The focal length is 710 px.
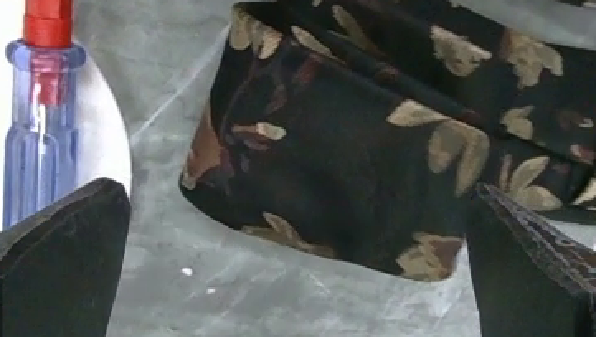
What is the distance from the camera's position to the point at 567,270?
96 mm

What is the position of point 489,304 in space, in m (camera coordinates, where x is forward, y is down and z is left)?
(0.129, 0.024, -0.034)

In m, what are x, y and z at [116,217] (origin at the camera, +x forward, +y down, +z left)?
(0.144, 0.009, 0.036)

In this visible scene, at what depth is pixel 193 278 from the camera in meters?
0.245

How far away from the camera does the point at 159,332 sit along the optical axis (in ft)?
0.814

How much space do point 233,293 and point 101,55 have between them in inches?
3.63

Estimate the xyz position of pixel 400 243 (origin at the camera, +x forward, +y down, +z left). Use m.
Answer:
(0.191, 0.020, -0.027)

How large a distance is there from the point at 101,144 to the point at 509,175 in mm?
142

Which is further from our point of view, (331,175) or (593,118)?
(593,118)

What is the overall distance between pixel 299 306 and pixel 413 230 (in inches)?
3.20

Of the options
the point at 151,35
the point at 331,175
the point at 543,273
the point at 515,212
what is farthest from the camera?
the point at 151,35

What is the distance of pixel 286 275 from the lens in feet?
0.830

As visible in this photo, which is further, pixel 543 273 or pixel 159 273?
pixel 159 273

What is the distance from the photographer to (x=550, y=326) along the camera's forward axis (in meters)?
0.095

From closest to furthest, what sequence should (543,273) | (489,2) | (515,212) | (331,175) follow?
(543,273), (515,212), (331,175), (489,2)

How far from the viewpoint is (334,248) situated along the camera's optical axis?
18.7 cm

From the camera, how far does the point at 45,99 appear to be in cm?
19.0

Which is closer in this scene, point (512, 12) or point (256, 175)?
point (256, 175)

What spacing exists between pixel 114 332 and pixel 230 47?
114mm

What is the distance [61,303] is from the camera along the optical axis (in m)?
0.115

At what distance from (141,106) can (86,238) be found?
103 millimetres

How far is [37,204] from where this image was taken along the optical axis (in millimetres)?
198

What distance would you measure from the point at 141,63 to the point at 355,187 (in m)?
0.082
